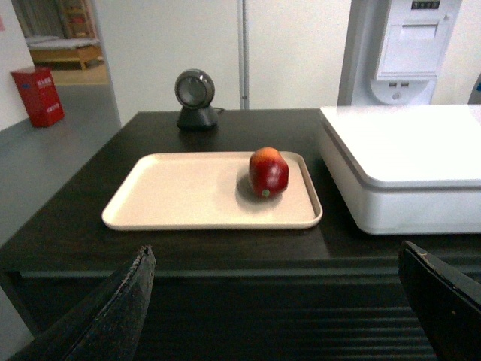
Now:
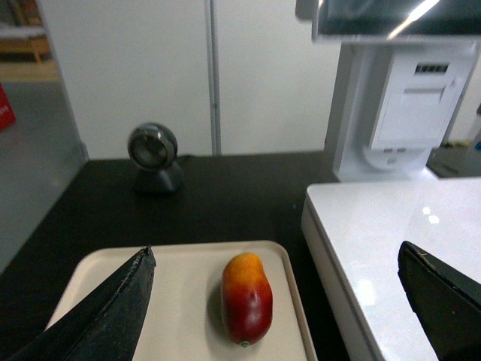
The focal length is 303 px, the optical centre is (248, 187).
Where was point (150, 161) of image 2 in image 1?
[192, 100]
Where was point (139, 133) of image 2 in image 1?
[184, 75]
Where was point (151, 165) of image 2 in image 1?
[193, 103]
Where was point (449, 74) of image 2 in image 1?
[442, 10]
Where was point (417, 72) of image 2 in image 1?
[413, 8]
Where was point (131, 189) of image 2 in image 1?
[175, 127]
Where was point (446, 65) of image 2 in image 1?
[437, 1]
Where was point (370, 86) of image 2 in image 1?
[374, 26]
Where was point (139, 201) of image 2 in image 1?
[182, 134]
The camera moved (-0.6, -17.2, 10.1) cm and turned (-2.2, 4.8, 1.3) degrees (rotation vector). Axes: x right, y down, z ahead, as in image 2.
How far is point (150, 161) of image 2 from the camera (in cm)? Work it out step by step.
Match in image 1: (192, 100)
Lens distortion: small
With the camera's turn undone = (192, 100) rotated by (2.2, -4.8, -1.3) degrees = (162, 87)
Parallax in y = 87 - 161 = -74 px
Pixels from centre = 87 - 187 = -100 px
Depth = (focal length * move down - pixels from centre * move ahead) / parallax = (303 * (-17.2) - (-100) * 10.1) / (-74) = (-5211.6 - (-1010)) / (-74) = -4201.6 / (-74) = 56.8 cm
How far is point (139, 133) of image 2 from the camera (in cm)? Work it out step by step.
Match in image 1: (184, 75)
Lens distortion: small
With the camera's turn undone = (184, 75) rotated by (2.2, -4.8, -1.3) degrees = (153, 61)
Parallax in y = 61 - 133 = -72 px
Pixels from centre = 61 - 187 = -126 px
Depth = (focal length * move down - pixels from centre * move ahead) / parallax = (303 * (-17.2) - (-126) * 10.1) / (-72) = (-5211.6 - (-1272.6)) / (-72) = -3939 / (-72) = 54.7 cm
